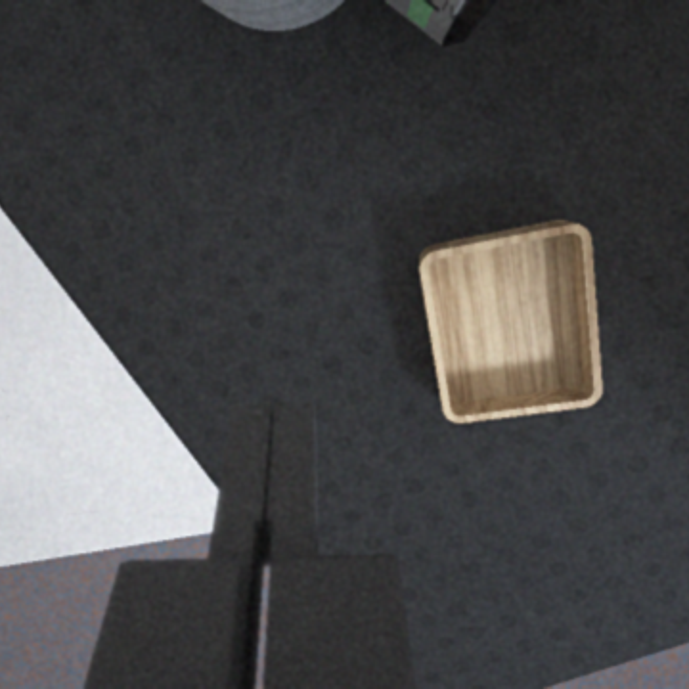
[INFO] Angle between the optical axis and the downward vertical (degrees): 19
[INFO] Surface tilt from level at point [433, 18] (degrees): 79
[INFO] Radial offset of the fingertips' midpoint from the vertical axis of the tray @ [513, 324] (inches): 2.7
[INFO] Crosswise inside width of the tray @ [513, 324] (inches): 2.1
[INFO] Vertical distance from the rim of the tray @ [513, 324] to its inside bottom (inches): 0.5
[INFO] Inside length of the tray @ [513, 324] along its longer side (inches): 2.6
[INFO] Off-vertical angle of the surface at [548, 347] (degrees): 90
